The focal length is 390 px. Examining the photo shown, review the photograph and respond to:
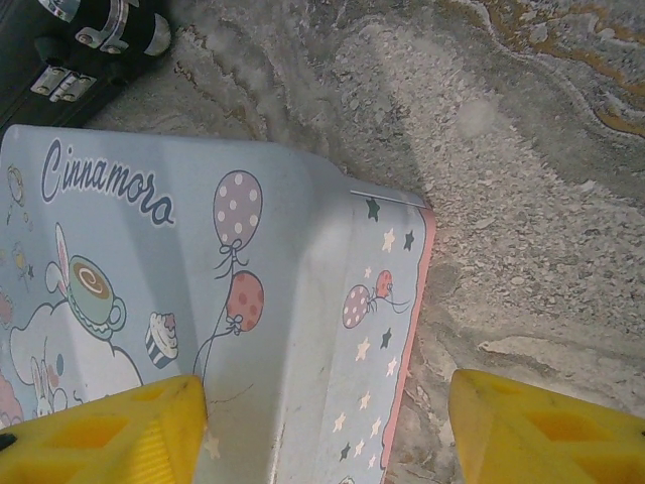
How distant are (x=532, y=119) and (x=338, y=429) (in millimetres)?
106

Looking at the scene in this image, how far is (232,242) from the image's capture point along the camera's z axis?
0.083 meters

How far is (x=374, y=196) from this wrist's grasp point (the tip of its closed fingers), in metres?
0.049

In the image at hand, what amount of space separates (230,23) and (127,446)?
7.72 inches

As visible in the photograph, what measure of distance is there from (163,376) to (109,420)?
0.029 m

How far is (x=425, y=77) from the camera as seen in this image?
138 millimetres

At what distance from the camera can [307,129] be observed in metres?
0.168

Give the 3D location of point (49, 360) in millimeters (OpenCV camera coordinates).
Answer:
(-100, 43, 142)

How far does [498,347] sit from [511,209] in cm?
4.4

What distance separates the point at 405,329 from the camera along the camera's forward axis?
0.128m

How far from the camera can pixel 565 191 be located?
0.372 ft

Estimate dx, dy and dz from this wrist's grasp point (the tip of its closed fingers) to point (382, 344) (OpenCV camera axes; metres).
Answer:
(0.016, -0.006, 0.021)

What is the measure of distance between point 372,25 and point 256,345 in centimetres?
13.0

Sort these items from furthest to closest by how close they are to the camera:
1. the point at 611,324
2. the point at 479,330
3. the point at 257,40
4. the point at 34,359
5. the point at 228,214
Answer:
the point at 257,40 → the point at 34,359 → the point at 479,330 → the point at 611,324 → the point at 228,214

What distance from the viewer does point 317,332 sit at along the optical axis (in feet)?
0.262

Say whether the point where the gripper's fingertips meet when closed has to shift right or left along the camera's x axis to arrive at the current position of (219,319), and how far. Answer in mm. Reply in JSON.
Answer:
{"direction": "left", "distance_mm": 24}

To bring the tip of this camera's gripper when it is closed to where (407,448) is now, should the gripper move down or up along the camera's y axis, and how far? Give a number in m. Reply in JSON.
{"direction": "down", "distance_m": 0.039}

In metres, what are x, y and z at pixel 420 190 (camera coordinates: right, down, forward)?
(0.034, -0.019, 0.139)

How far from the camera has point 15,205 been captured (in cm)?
15.7

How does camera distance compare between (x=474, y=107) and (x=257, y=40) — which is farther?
(x=257, y=40)

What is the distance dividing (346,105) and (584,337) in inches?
4.49

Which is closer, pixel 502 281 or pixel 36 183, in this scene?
pixel 502 281

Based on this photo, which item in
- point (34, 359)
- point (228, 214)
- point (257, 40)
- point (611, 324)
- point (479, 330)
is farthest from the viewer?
point (257, 40)

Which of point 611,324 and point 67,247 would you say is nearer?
point 611,324

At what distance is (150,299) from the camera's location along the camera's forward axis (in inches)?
4.05

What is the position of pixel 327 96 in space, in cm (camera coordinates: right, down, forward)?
(0.1, -6.0, 16.2)

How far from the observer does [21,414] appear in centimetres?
15.8
